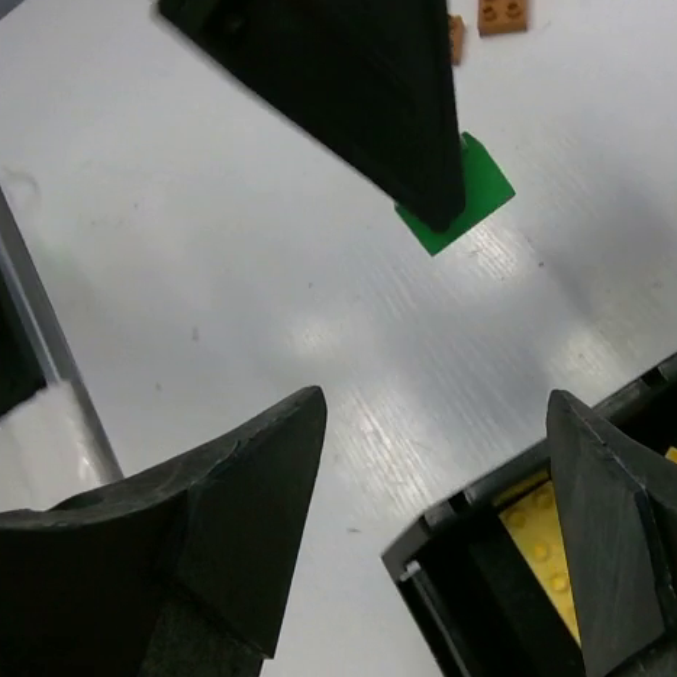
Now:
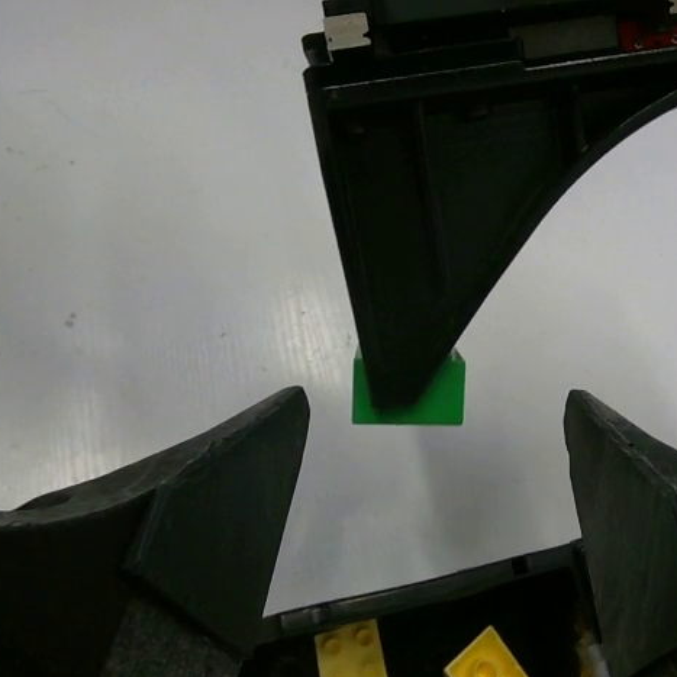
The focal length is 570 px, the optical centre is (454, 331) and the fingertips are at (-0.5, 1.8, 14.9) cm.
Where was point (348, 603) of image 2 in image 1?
[493, 478]
